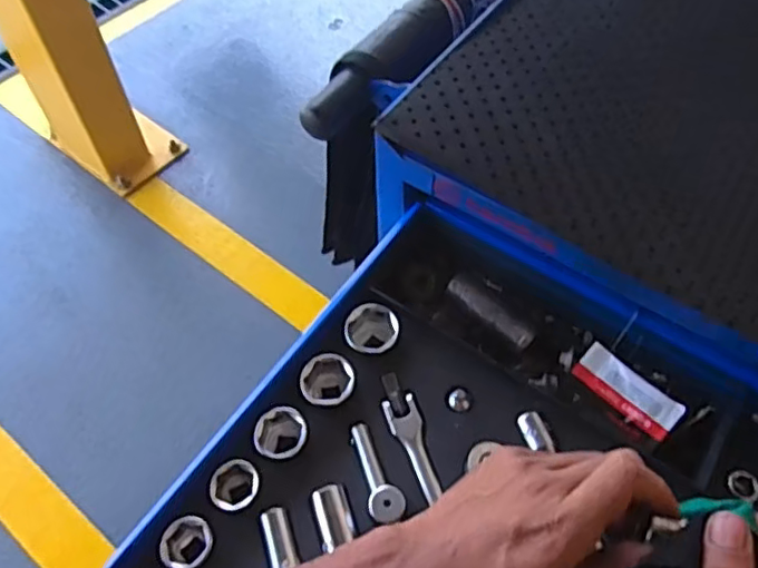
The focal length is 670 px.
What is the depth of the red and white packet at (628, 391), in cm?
50.6
